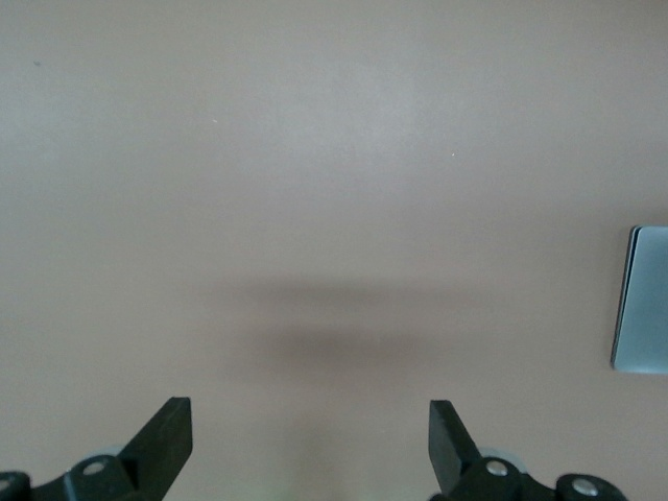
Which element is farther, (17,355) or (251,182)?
(17,355)

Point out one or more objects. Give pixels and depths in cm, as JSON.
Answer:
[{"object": "laptop", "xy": [642, 301], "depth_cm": 55.7}]

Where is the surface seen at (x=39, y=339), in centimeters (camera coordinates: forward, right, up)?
(61.6, -45.8, -13.0)

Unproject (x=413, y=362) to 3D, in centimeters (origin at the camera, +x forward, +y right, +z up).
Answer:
(59.2, 11.2, -15.7)

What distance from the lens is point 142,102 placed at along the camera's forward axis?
555 mm

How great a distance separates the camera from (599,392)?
23.03 inches

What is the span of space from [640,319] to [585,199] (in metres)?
0.188

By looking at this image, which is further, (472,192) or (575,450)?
(575,450)

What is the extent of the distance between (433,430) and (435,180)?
45.1 centimetres

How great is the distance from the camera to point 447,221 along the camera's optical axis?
0.559 m

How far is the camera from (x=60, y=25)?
54.4 centimetres

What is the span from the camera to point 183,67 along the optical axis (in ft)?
1.787

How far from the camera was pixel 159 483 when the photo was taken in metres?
0.124

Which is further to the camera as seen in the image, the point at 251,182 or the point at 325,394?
the point at 325,394

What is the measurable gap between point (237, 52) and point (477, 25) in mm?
317

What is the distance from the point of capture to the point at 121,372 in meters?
0.617

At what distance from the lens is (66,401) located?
24.77 inches

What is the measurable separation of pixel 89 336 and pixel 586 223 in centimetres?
74.1
